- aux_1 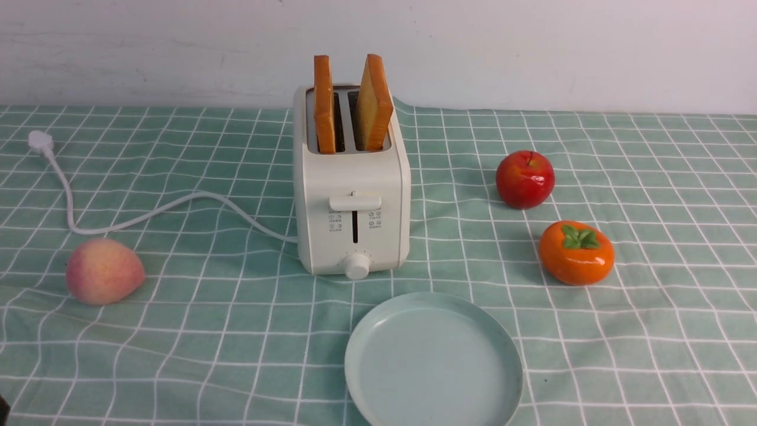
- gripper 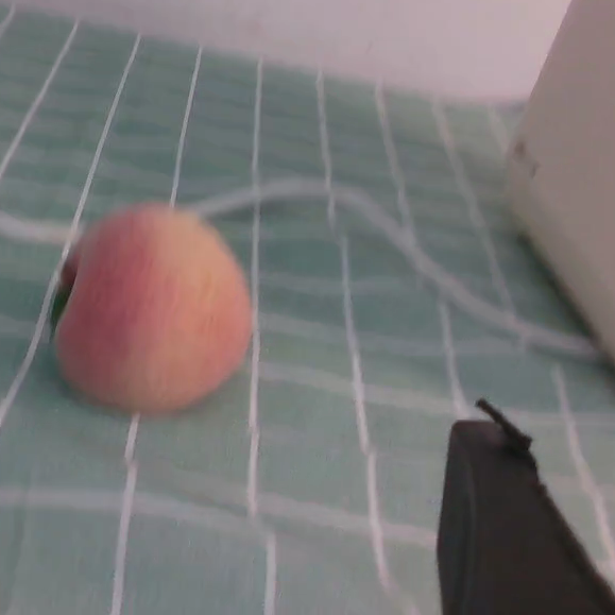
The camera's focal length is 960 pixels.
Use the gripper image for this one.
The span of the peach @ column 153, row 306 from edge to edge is three inches.
